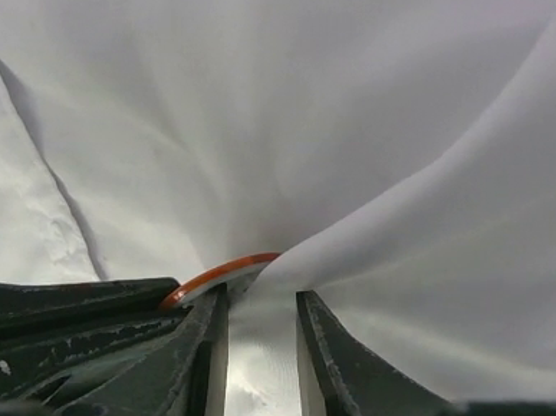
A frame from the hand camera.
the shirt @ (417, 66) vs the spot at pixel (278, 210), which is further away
spot at pixel (278, 210)
